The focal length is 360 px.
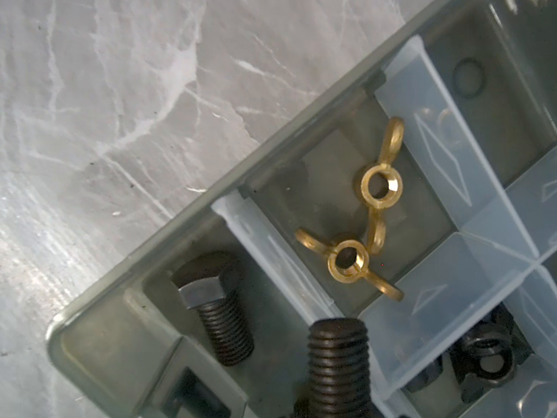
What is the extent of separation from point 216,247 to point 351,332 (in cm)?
8.8

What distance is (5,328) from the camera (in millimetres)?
166

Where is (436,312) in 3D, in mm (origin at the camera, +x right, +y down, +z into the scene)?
(54, 33, 113)

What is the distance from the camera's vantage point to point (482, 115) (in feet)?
0.477

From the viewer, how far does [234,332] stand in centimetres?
14.1

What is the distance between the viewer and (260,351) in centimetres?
16.1

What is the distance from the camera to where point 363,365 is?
7.8 centimetres

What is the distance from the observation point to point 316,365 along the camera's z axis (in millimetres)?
79

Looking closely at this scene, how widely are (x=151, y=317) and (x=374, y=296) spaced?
9.4cm

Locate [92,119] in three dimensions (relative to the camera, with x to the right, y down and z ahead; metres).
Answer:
(-0.069, -0.032, 0.156)

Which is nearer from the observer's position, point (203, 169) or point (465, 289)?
point (465, 289)

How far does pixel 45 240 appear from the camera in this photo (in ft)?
0.530

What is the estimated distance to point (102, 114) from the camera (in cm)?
15.6

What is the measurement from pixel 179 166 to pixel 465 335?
135 millimetres

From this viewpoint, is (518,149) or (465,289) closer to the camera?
(465,289)

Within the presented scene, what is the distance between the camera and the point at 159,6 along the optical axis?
0.494 feet

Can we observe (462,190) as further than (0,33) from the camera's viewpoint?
No

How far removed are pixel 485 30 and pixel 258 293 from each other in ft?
0.468

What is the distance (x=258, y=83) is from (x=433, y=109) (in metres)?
0.075

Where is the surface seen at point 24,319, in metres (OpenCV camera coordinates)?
(-0.100, 0.043, 0.165)

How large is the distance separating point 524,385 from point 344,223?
10.9 cm
